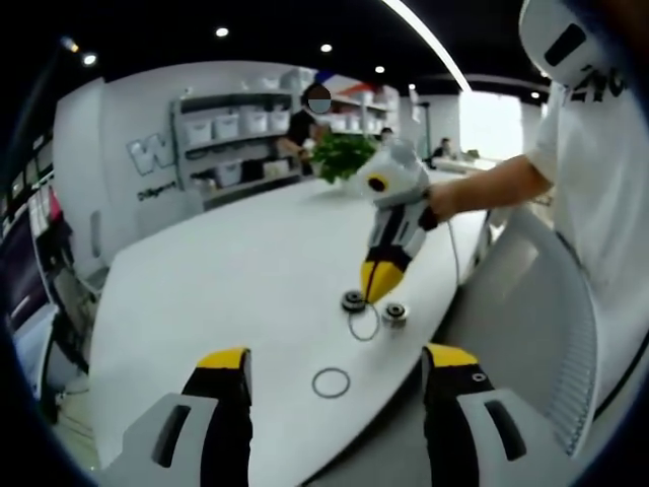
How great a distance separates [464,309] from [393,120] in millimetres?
4761

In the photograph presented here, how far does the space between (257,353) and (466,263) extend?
45.8 cm

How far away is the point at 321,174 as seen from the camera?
0.984 meters

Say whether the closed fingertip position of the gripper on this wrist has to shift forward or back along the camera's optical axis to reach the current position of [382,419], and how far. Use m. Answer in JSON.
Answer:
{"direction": "forward", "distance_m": 0.075}

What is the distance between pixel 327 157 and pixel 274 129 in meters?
1.740

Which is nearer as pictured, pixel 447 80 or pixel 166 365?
pixel 166 365

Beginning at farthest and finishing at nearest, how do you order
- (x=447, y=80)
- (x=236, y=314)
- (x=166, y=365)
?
(x=447, y=80) > (x=236, y=314) > (x=166, y=365)

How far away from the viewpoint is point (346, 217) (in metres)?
0.740

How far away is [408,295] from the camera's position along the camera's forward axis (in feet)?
1.178

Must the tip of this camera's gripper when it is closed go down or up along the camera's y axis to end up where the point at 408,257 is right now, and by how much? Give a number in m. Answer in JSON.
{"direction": "up", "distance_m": 0.050}

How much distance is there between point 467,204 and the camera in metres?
0.270

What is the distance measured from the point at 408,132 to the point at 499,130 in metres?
2.288

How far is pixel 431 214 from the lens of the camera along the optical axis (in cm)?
25.9

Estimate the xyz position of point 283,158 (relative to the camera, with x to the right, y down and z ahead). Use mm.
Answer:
(-711, -1320, 2880)

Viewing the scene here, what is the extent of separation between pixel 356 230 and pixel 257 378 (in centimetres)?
48.4

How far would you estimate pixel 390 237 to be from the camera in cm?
26.1

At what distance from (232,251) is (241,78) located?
9.689 ft

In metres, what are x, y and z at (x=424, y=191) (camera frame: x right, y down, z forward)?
(0.114, -0.073, 0.244)

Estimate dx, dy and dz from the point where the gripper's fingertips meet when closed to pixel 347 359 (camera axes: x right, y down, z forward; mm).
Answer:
(16, 85, 141)

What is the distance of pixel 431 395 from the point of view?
0.068m

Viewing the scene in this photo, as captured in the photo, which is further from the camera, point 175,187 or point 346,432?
point 175,187

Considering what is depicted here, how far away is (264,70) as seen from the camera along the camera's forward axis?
7.265ft

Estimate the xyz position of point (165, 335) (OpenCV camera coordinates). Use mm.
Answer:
(-305, 156, 285)

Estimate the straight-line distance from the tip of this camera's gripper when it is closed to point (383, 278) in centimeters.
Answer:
12.3

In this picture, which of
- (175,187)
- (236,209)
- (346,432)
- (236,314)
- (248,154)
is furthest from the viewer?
(248,154)

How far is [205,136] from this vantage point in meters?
1.658

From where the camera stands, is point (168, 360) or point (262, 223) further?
point (262, 223)
